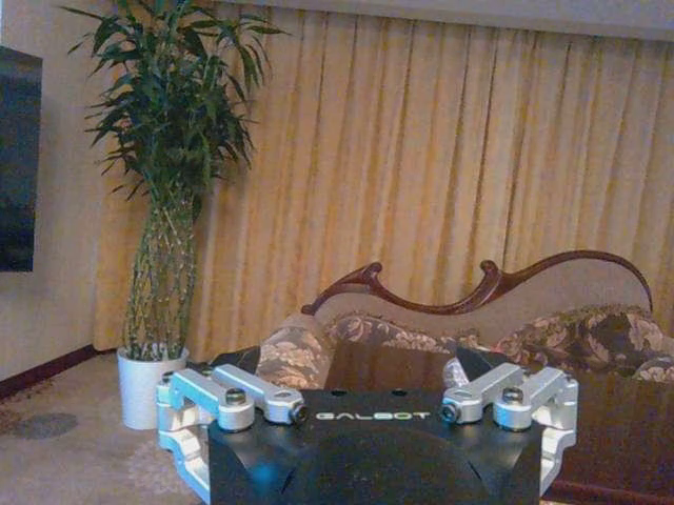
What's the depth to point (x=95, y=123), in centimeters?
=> 251.3cm
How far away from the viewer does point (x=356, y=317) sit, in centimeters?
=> 185.8cm
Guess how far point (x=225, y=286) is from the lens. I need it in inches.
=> 105.3in
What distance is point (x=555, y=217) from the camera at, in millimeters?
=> 2554mm
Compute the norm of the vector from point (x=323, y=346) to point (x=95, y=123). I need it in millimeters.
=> 2019mm
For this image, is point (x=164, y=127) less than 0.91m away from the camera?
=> Nope
